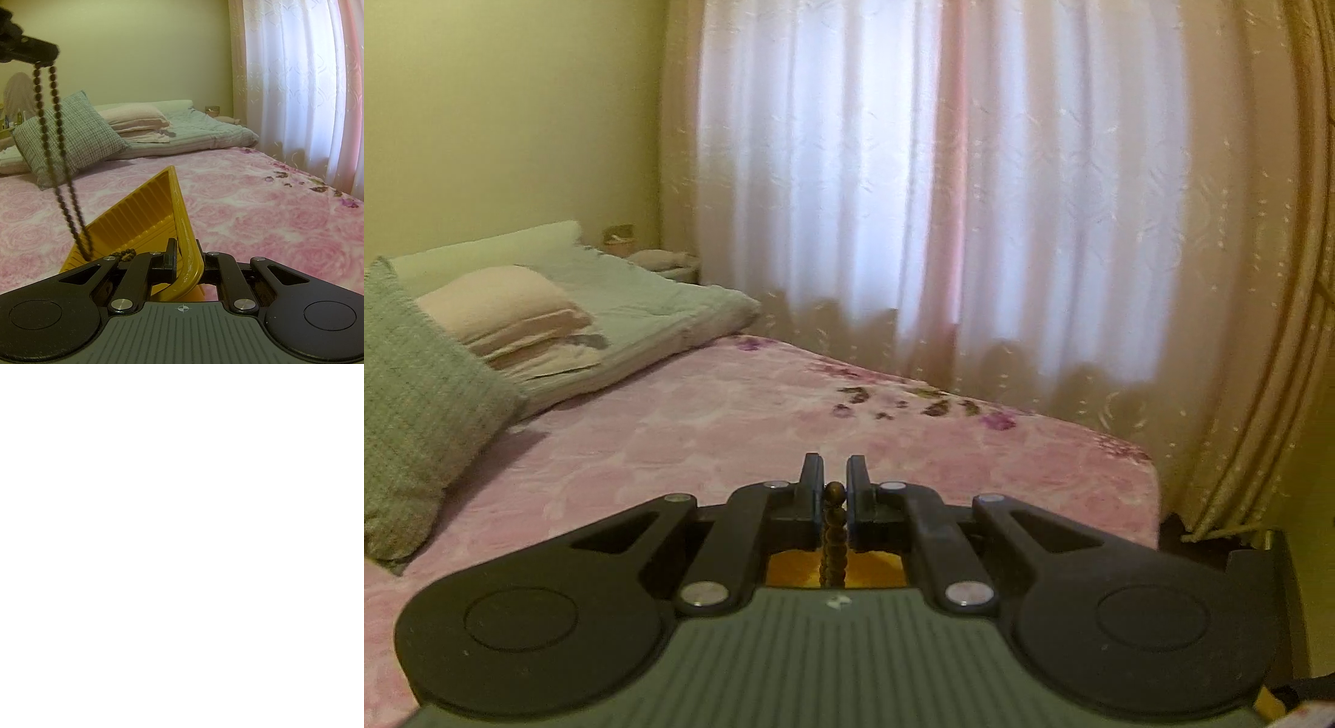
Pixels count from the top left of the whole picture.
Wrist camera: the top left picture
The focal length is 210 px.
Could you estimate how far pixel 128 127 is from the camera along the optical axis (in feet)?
3.134

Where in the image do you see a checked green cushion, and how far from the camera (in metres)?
(71, 139), 0.715 metres

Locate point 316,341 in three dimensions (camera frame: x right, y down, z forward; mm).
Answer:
(34, 40, 33)

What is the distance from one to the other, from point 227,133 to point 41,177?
89.4cm

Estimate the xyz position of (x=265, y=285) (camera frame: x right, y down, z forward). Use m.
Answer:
(0.031, 0.038, 0.067)

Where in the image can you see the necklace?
[55, 156]

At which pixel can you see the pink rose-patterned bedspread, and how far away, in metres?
(281, 218), 0.419 metres

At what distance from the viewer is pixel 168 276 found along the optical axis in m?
0.085

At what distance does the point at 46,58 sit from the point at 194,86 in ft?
7.353

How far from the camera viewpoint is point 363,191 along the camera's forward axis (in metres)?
0.820

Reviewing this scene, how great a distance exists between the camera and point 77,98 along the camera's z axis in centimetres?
83.8

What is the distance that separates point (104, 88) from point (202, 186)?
1.802 meters

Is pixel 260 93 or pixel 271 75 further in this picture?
pixel 260 93

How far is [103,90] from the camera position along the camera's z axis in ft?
6.218

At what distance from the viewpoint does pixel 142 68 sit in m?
1.923

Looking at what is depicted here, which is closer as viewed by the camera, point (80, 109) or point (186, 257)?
point (186, 257)

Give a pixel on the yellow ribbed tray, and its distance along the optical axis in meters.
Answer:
[141,220], 0.328 meters

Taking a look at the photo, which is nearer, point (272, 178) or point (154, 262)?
point (154, 262)

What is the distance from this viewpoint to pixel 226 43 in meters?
2.015

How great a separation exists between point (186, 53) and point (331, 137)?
5.569 feet

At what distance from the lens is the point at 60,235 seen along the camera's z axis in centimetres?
39.9
